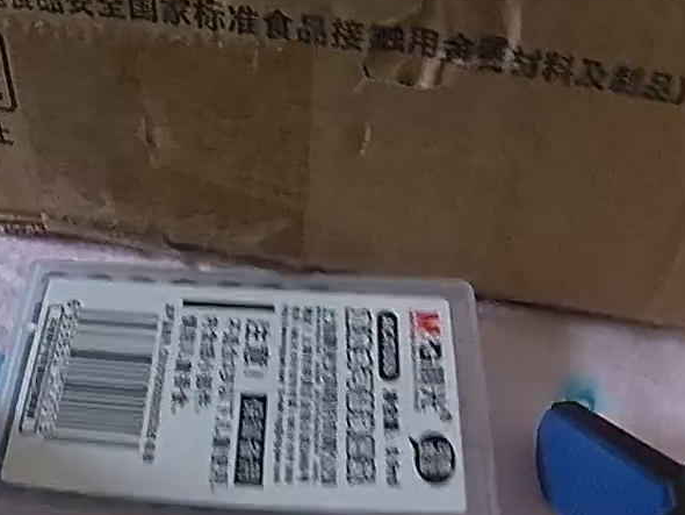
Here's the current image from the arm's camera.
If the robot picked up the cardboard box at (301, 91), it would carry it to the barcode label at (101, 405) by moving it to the left in the frame.
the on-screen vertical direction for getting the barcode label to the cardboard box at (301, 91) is up
